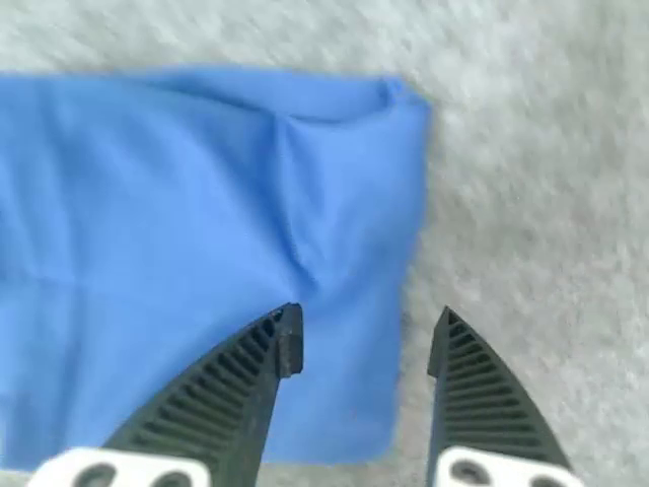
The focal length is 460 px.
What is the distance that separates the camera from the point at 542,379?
0.747 feet

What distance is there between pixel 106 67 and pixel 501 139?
157mm

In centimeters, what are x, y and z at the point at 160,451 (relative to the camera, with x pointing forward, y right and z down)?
(7.8, -3.0, 3.5)

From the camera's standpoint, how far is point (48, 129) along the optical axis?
0.172 meters

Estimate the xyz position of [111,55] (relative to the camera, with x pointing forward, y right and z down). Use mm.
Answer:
(168, -82, -69)

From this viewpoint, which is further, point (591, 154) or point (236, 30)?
point (591, 154)

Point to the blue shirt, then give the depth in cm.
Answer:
(184, 224), 18.2 cm

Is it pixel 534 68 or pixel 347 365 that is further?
pixel 347 365

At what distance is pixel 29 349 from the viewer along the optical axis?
19.3cm

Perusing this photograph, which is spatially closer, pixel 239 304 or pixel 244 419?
pixel 244 419

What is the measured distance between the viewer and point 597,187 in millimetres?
201

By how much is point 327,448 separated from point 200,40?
0.625 ft

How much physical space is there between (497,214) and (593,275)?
0.058 metres

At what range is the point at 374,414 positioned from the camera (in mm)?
223

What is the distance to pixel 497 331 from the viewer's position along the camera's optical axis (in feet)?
0.712

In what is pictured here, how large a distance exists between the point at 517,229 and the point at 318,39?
0.381 ft

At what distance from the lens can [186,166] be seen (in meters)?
0.178

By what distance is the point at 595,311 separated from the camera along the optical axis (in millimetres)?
220
